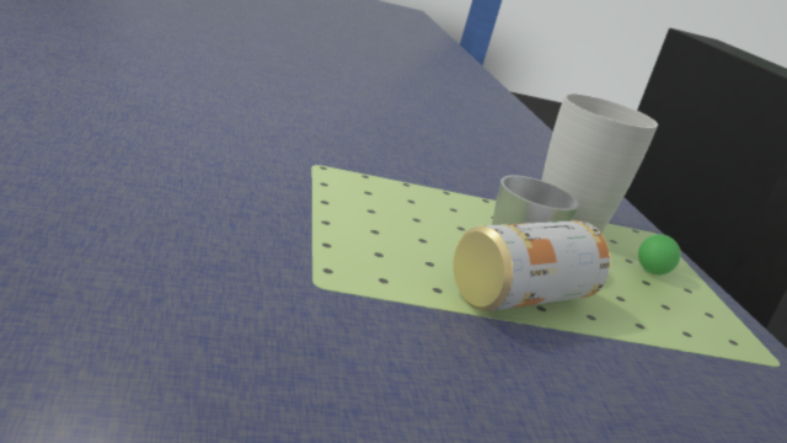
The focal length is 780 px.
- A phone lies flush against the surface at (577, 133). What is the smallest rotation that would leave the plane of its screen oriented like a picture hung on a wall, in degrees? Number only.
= 2
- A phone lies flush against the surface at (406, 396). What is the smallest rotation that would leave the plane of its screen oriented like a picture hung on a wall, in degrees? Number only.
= 90
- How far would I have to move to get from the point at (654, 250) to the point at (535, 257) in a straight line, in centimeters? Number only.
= 21.5
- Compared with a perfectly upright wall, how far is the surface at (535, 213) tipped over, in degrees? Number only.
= 5
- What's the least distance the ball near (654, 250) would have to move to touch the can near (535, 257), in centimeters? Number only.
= 11.7
